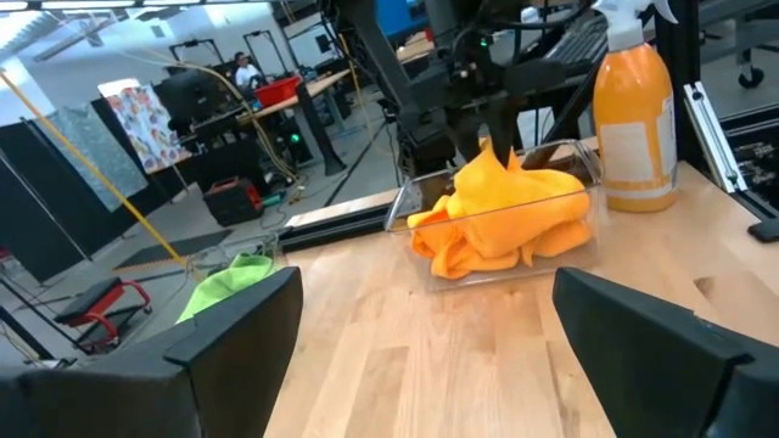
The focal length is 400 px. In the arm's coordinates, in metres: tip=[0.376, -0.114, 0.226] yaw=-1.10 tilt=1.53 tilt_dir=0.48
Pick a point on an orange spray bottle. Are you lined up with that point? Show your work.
Orange spray bottle: pixel (633, 110)
Going straight down, the gripper lands: below the picture
Gap right in the picture ≈ 0.246 m
Gap up in the picture ≈ 0.355 m
Picture right, in the arm's axes = (cos(yaw), sin(yaw)) = (cos(-1.10), sin(-1.10)) = (0.454, -0.891)
Picture up, in the arm's axes = (-sin(yaw), cos(yaw)) = (0.891, 0.454)
Move = gap right · picture right + gap up · picture up = 0.246 · (0.454, -0.891) + 0.355 · (0.891, 0.454) = (0.428, -0.058) m
New position = tip + move = (0.376, -0.114) + (0.428, -0.058) = (0.804, -0.172) m
Distance to move = √(0.428² + (-0.058)²) = 0.432 m
Lined up (within 0.02 m)? 0.432 ≥ 0.02, so no
